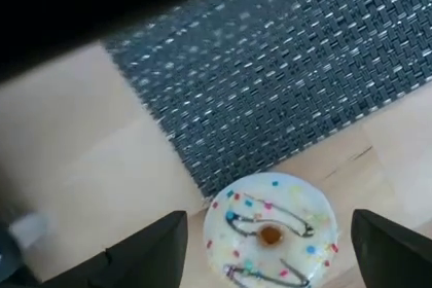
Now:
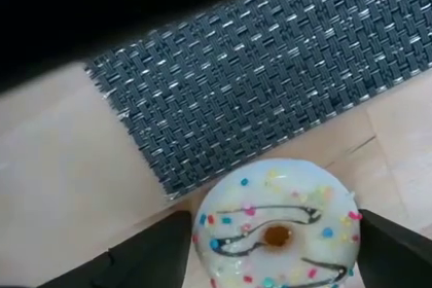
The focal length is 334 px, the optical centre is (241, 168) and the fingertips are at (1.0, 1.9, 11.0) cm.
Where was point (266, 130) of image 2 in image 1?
[281, 144]
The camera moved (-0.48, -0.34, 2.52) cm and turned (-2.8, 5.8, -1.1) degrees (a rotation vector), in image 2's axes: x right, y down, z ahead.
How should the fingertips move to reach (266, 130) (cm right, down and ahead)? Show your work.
Same point in image 1: (281, 144)
Lens distortion: small
Without the rotation = (281, 144) rotated by (2.8, -5.8, 1.1) degrees = (248, 128)
Disparity in x = 248 - 266 = -18 px
Pixels from centre = 248 - 241 = 7 px
Depth = (focal length × move right - pixels from centre × move ahead) / disparity = (334 × (-0.48) - 7 × 2.52) / (-18) = (-160.32 - 17.64) / (-18) = -177.96 / (-18) = 9.9 cm
Right of the camera = (x - centre x) × depth / focal length = (266 - 241) × 9.9 / 334 = 0.7 cm
Down from the camera = (y - centre y) × depth / focal length = (130 - 168) × 9.9 / 334 = -1.1 cm
Offset = (right, down, depth) - fingertips = (0.7, -1.1, 9.9) - (1.0, 1.9, 11.0) = (-0.3, -3.0, -1.1) cm
Between the fingers? no
